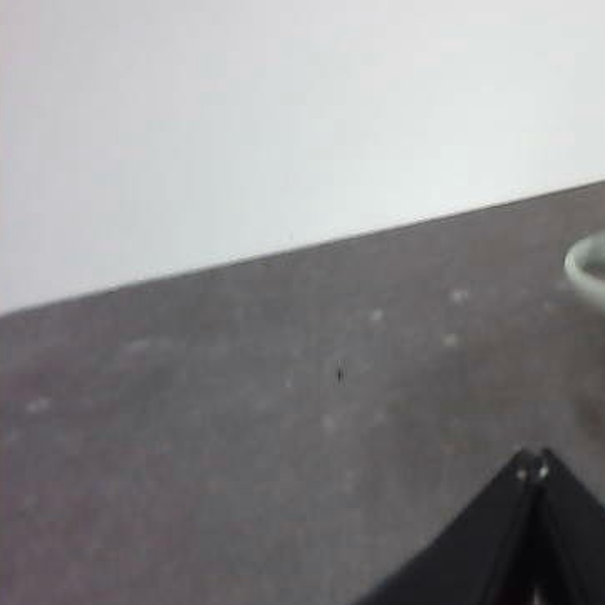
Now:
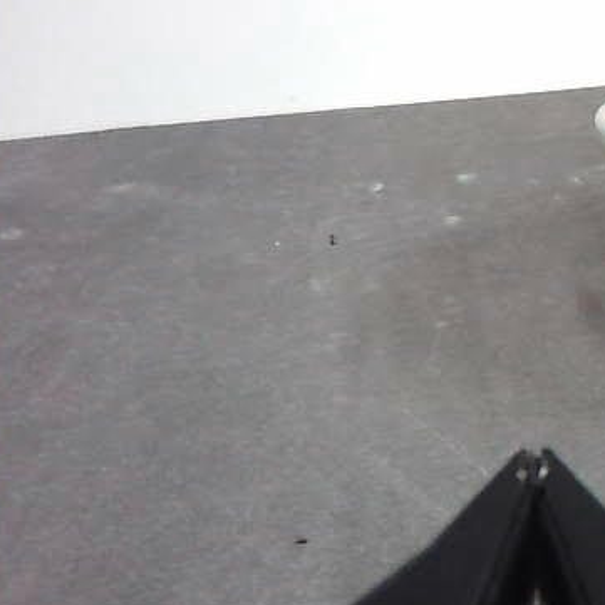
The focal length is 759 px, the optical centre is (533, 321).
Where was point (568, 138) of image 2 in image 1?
[552, 244]
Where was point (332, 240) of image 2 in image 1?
[339, 375]
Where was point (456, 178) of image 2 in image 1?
[451, 297]
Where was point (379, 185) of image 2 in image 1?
[379, 313]
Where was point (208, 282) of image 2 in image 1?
[227, 432]
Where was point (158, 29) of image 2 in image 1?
[160, 189]
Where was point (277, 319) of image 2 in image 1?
[295, 463]
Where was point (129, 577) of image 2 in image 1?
out of view
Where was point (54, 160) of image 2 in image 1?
[71, 322]
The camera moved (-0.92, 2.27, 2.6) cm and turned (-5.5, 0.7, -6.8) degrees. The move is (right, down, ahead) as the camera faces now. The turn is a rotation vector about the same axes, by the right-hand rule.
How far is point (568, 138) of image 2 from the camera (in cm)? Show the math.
In image 1: (552, 244)
Lens distortion: small
Corrected for the turn = (552, 244) rotated by (5.5, -0.7, 6.8) degrees = (556, 172)
Parallax in y = 172 - 138 = 34 px
Pixels from centre = 172 - 321 = -149 px
Depth = (focal length × move down - pixels from centre × move ahead) / parallax = (759 × 2.27 - (-149) × 2.6) / 34 = (1722.93 - (-387.4)) / 34 = 2110.33 / 34 = 62.1 cm
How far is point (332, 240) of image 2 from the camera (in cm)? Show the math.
In image 1: (339, 375)
Lens distortion: small
Corrected for the turn = (339, 375) rotated by (5.5, -0.7, 6.8) degrees = (329, 278)
Parallax in y = 278 - 240 = 38 px
Pixels from centre = 278 - 321 = -43 px
Depth = (focal length × move down - pixels from centre × move ahead) / parallax = (759 × 2.27 - (-43) × 2.6) / 38 = (1722.93 - (-111.8)) / 38 = 1834.73 / 38 = 48.3 cm
